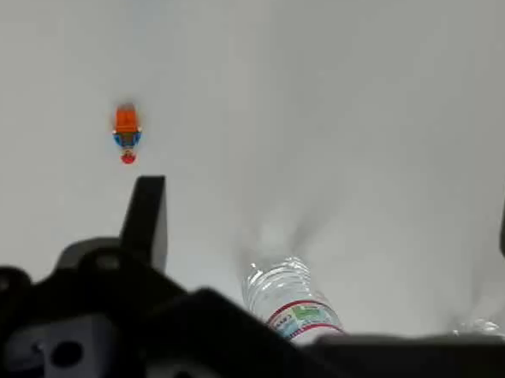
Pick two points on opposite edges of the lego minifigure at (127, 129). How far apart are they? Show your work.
Physical span ≈ 5.0 cm
Opposite edges: (127, 103), (127, 163)
Span in pixels = 163 - 103 = 60 px
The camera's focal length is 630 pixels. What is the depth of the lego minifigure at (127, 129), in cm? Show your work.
Depth = focal length * physical span / span in pixels = 630 * 5.0 / 60 = 52.5 cm
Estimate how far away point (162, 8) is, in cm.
50.4
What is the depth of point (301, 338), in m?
0.427
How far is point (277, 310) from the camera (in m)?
0.470
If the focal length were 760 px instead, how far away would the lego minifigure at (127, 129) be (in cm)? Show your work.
Depth = focal length * physical span / span in pixels = 760 * 5.0 / 60 = 63.3 cm
